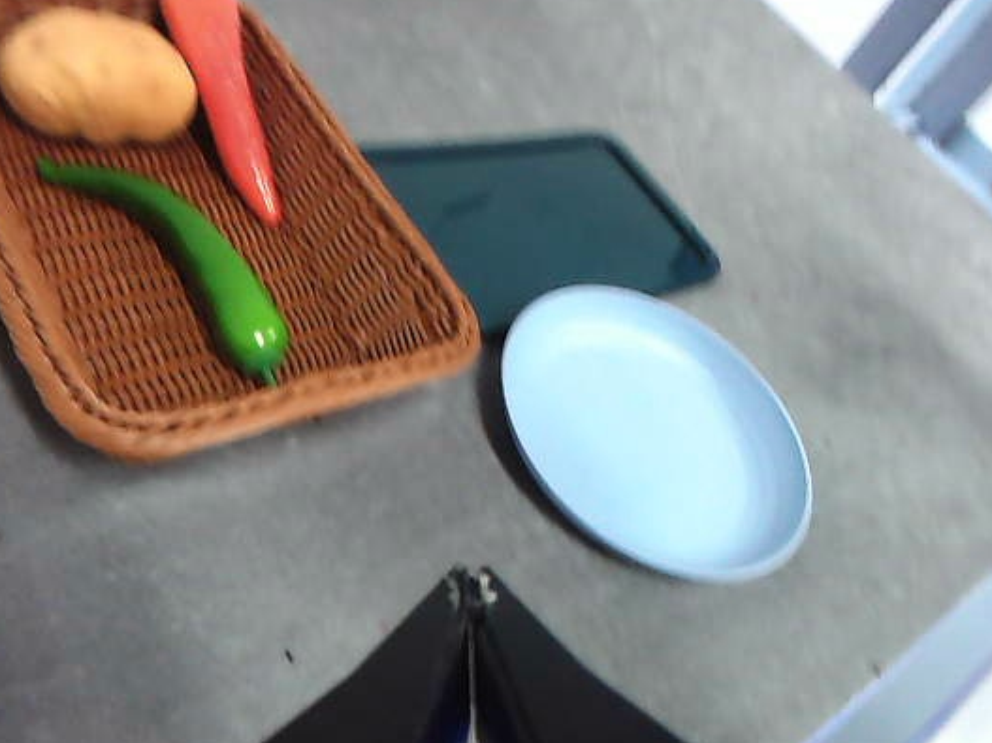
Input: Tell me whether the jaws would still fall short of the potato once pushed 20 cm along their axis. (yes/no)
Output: Yes.
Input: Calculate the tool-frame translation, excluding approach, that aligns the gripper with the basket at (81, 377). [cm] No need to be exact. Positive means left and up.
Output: [14, -2]
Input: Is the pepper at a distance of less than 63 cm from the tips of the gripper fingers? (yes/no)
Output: Yes.
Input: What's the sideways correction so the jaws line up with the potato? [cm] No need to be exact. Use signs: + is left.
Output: 18
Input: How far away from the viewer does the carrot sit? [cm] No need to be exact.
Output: 45
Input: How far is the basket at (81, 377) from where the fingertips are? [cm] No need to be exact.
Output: 23
